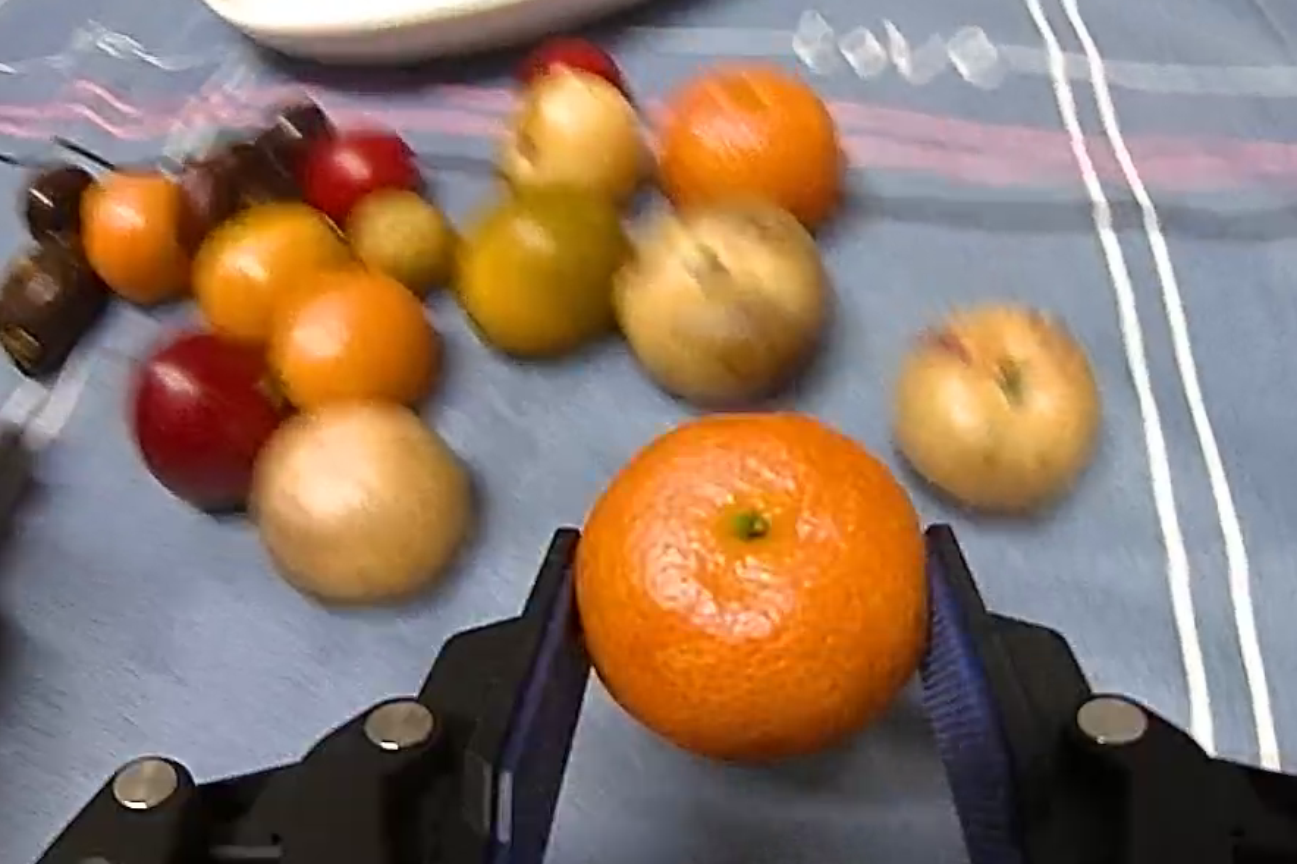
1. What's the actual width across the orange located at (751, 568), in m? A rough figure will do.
0.04
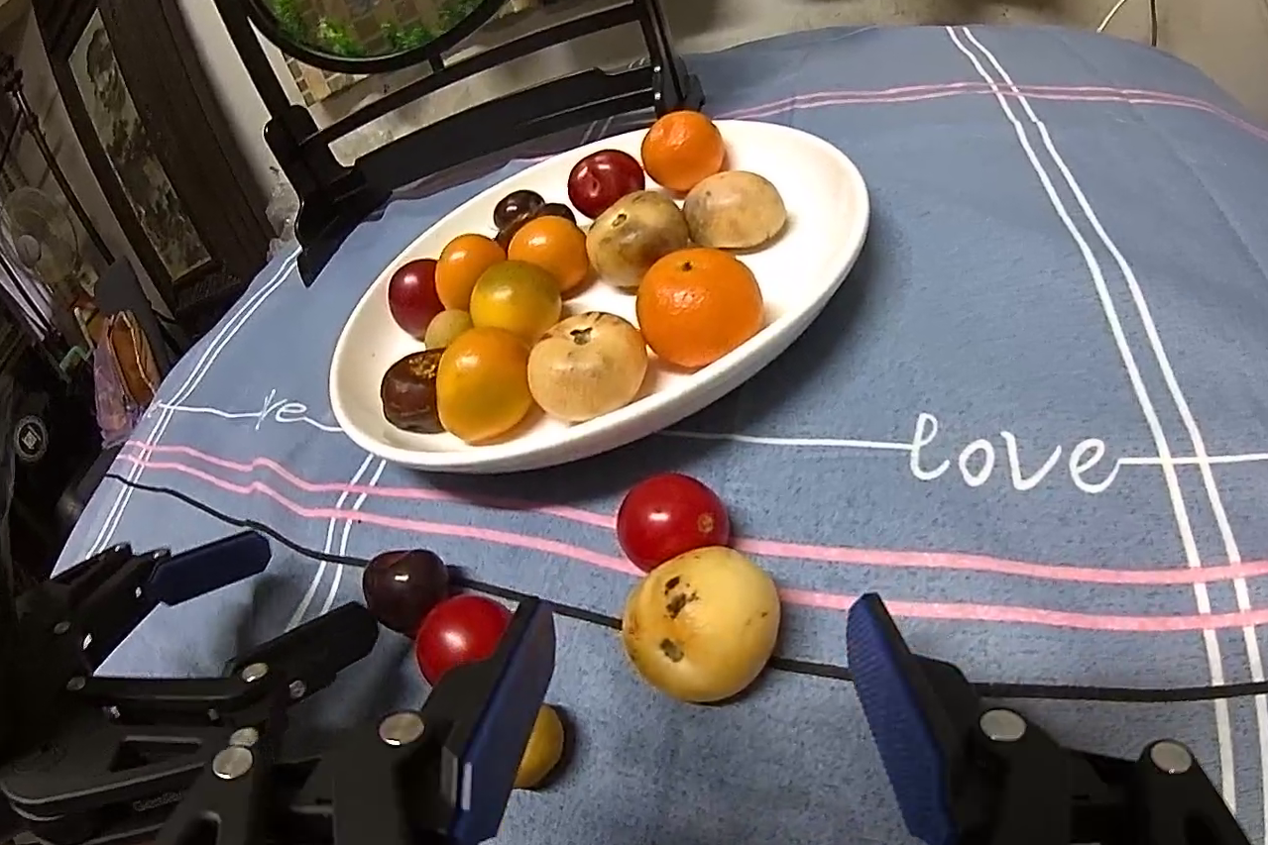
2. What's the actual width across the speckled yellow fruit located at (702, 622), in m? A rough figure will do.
0.03
